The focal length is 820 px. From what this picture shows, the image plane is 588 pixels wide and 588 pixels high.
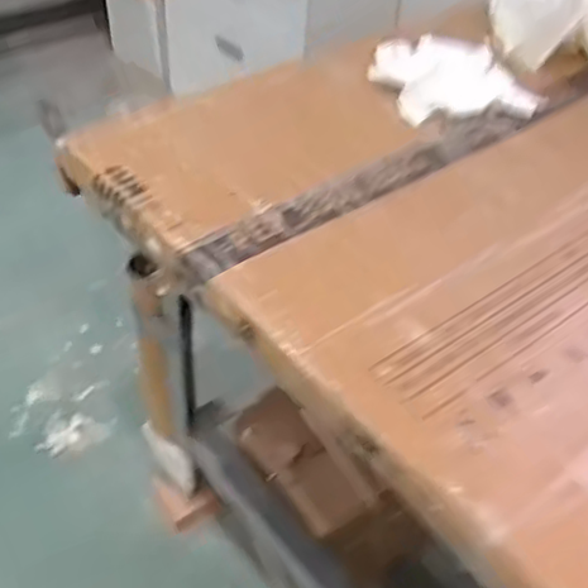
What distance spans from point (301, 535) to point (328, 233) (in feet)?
1.720

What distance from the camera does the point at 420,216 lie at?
3.231ft

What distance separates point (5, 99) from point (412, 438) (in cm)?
209.0

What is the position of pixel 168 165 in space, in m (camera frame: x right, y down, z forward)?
(-0.161, -0.166, 1.055)

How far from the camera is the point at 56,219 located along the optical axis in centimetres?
224.4

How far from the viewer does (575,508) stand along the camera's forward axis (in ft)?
2.171

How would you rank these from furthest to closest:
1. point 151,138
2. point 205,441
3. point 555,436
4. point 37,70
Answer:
1. point 37,70
2. point 205,441
3. point 151,138
4. point 555,436

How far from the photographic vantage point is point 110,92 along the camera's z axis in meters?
2.536

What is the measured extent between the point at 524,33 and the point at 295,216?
2.085 ft

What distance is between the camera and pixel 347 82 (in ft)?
3.906

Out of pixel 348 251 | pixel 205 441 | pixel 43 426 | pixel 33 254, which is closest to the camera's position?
pixel 348 251

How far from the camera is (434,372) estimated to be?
799mm

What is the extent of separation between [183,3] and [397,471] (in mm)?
1706

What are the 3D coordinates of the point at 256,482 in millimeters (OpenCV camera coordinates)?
(-59, 295, 1303)

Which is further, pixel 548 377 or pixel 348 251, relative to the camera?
pixel 348 251

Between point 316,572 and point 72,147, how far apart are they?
0.679 metres

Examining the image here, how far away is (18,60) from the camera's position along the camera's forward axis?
95.97 inches

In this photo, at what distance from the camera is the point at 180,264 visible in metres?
0.899

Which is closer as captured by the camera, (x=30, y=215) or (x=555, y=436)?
(x=555, y=436)

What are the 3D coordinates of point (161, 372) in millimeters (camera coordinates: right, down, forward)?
(-214, 126, 1342)

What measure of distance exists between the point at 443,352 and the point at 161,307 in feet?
1.689

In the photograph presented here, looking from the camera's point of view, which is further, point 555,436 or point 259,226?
point 259,226

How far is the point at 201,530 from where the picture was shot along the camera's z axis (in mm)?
1489
